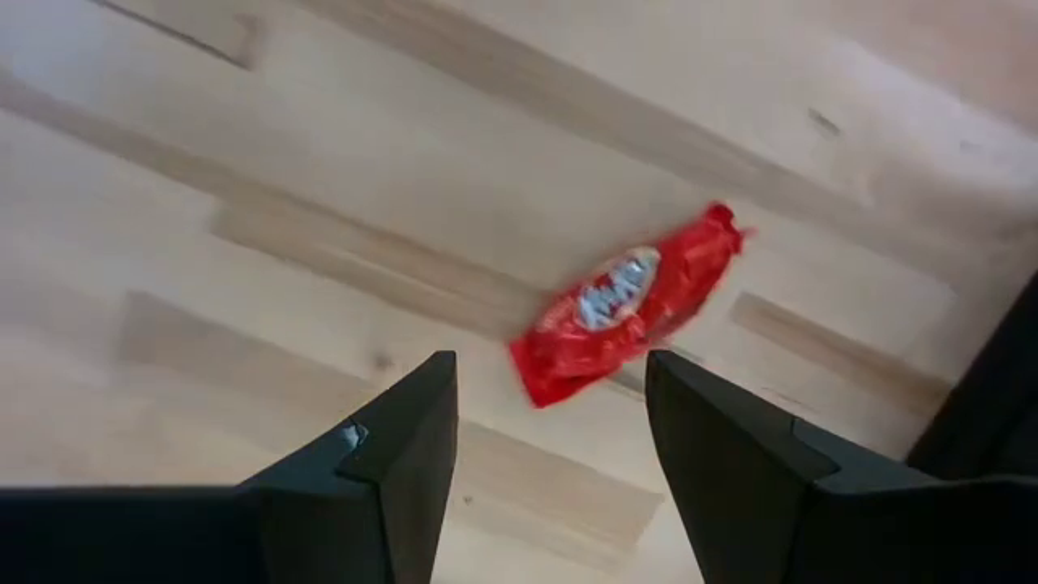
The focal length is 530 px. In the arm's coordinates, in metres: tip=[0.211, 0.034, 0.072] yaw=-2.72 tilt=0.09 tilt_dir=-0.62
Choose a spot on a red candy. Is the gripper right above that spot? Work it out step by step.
Red candy: at (625, 309)
Spot straight below the gripper: (556, 274)
Offset right in the picture ≈ 0.022 m
Offset up in the picture ≈ -0.007 m
Picture right, in the arm's axes = (cos(yaw), sin(yaw)) = (cos(-2.72), sin(-2.72)) = (-0.912, -0.409)
Picture up, in the arm's axes = (-sin(yaw), cos(yaw)) = (0.409, -0.912)
Move = offset right · picture right + offset up · picture up = 0.022 · (-0.912, -0.409) + (-0.007) · (0.409, -0.912) = (-0.023, -0.003) m
Goal = tip + move = (0.211, 0.034) + (-0.023, -0.003) = (0.188, 0.031) m
Distance to move = √((-0.023)² + (-0.003)²) = 0.023 m
Lined up (within 0.02 m)? 0.023 ≥ 0.02, so no
